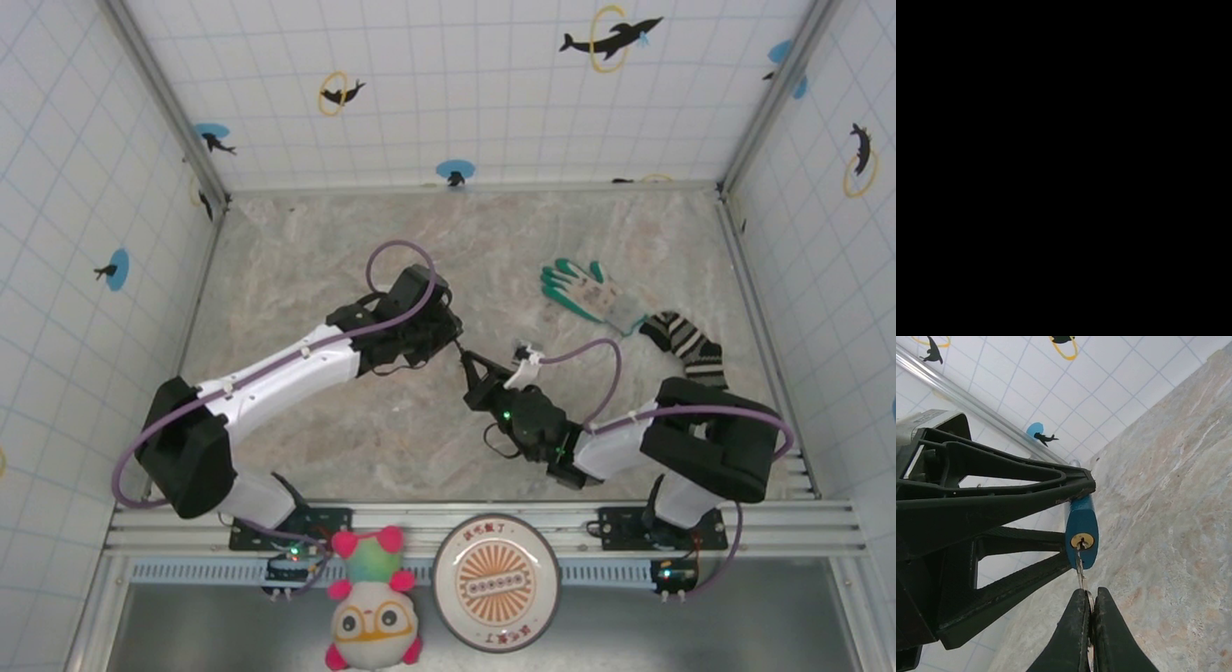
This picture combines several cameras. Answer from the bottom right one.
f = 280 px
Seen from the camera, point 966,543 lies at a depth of 0.147 m.
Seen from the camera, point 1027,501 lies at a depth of 0.106 m.
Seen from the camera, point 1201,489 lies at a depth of 0.296 m.
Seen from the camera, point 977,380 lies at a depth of 0.742 m.
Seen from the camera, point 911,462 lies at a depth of 0.102 m.
